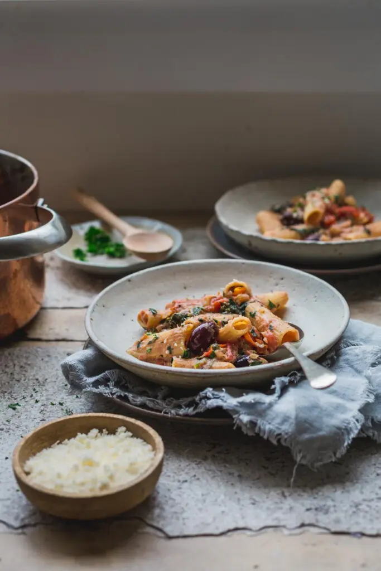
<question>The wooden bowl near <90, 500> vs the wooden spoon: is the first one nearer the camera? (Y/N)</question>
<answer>Y</answer>
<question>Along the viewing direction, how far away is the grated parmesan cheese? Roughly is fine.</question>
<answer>Somewhere near 839mm.</answer>
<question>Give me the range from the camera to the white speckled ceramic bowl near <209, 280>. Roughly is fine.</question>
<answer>Estimated at 1108mm.</answer>
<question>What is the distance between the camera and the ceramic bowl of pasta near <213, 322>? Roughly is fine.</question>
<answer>963mm.</answer>
